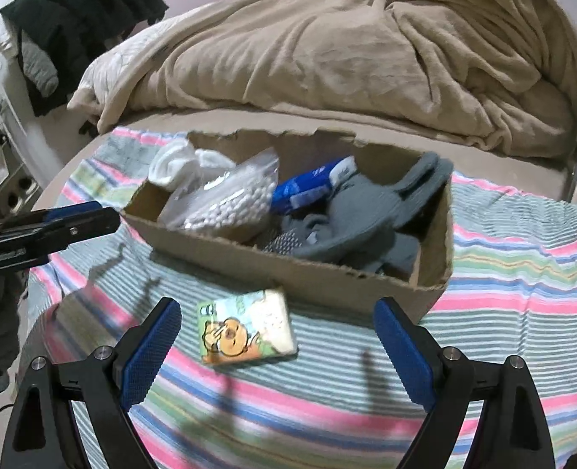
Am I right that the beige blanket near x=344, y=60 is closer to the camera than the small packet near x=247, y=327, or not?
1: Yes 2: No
2
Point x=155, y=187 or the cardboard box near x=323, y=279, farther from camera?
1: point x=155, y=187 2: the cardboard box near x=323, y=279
1
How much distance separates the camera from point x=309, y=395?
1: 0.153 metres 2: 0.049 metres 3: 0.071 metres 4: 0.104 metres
1
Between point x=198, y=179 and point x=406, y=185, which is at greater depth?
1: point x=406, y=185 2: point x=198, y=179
2
